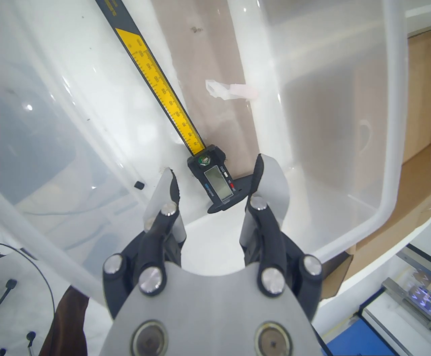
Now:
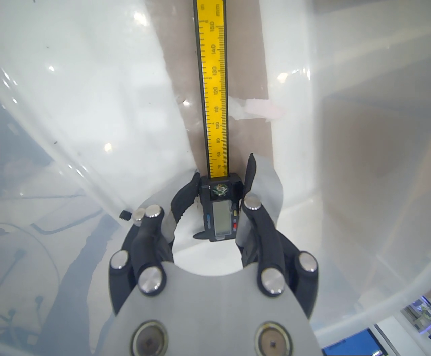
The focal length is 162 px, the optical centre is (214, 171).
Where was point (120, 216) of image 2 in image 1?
[135, 186]
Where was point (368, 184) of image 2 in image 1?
[326, 135]
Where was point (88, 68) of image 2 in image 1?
[118, 64]
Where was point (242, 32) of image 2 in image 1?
[222, 38]
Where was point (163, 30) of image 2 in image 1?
[170, 38]
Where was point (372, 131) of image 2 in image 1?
[318, 93]
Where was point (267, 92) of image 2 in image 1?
[244, 79]
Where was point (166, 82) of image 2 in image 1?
[173, 73]
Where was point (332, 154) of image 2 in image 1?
[299, 123]
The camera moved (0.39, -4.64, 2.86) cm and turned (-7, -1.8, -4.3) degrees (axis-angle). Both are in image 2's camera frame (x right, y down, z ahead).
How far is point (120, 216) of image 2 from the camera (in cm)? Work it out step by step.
Same point in image 1: (135, 186)
Lens distortion: small
Corrected for the turn = (135, 186) rotated by (7, 1.8, 4.3) degrees = (141, 160)
Disparity in y = 160 - 216 = -56 px
Pixels from centre = 160 - 171 = -11 px
Depth = (focal length * move down - pixels from centre * move ahead) / disparity = (162 * (-4.64) - (-11) * 2.86) / (-56) = (-751.68 - (-31.46)) / (-56) = -720.22 / (-56) = 12.9 cm
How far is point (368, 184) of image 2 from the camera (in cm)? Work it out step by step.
Same point in image 1: (326, 135)
Lens distortion: too large to triangulate
Estimated depth ≈ 9.6 cm
